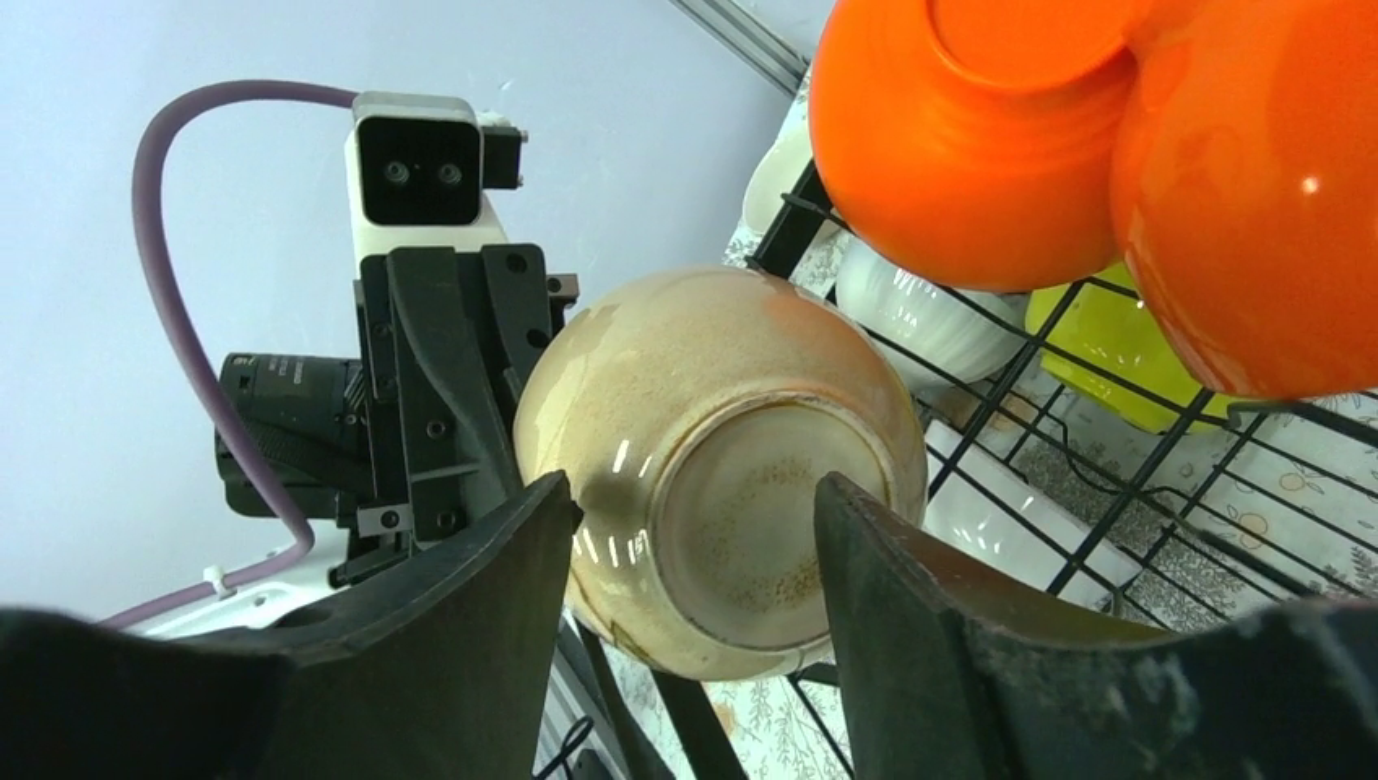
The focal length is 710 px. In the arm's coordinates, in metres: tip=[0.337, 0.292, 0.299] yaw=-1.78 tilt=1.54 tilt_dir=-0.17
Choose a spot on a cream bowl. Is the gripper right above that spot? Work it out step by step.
Cream bowl: pixel (710, 394)
Going straight down, the gripper lands at: (696, 486)
Error right in the image ≈ 0.008 m
Error up in the image ≈ 0.018 m
Image right, in the arm's axes = (cos(yaw), sin(yaw)) = (cos(-1.78), sin(-1.78)) = (-0.208, -0.978)
Image up, in the arm's axes = (-sin(yaw), cos(yaw)) = (0.978, -0.208)
Move = error right × image right + error up × image up = 0.008 × (-0.208, -0.978) + 0.018 × (0.978, -0.208) = (0.016, -0.012) m
New position = tip + move = (0.337, 0.292) + (0.016, -0.012) = (0.353, 0.280) m
Distance to move = √(0.016² + (-0.012)²) = 0.02000 m
Lined up (within 0.02 m)? 0.02000 ≥ 0.02, so no
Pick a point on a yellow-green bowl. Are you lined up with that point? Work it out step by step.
Yellow-green bowl: pixel (1107, 332)
Going straight down, the gripper lands at: (696, 486)
Error right in the image ≈ 0.038 m
Error up in the image ≈ 0.123 m
Image right, in the arm's axes = (cos(yaw), sin(yaw)) = (cos(-1.78), sin(-1.78)) = (-0.208, -0.978)
Image up, in the arm's axes = (-sin(yaw), cos(yaw)) = (0.978, -0.208)
Move = error right × image right + error up × image up = 0.038 × (-0.208, -0.978) + 0.123 × (0.978, -0.208) = (0.112, -0.063) m
New position = tip + move = (0.337, 0.292) + (0.112, -0.063) = (0.449, 0.229) m
Distance to move = √(0.112² + (-0.063)²) = 0.129 m
Lined up (within 0.02 m)? 0.129 ≥ 0.02, so no
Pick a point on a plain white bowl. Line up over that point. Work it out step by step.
Plain white bowl: pixel (892, 301)
Going straight down, the gripper lands at: (696, 486)
Error right in the image ≈ -0.047 m, ignoring height (the point only appears right of the landing spot because of the viewpoint)
Error up in the image ≈ 0.196 m
Image right, in the arm's axes = (cos(yaw), sin(yaw)) = (cos(-1.78), sin(-1.78)) = (-0.208, -0.978)
Image up, in the arm's axes = (-sin(yaw), cos(yaw)) = (0.978, -0.208)
Move = error right × image right + error up × image up = -0.047 × (-0.208, -0.978) + 0.196 × (0.978, -0.208) = (0.201, 0.005) m
New position = tip + move = (0.337, 0.292) + (0.201, 0.005) = (0.538, 0.297) m
Distance to move = √(0.201² + 0.005²) = 0.201 m
Lined up before moving (within 0.02 m)? 0.201 ≥ 0.02, so no
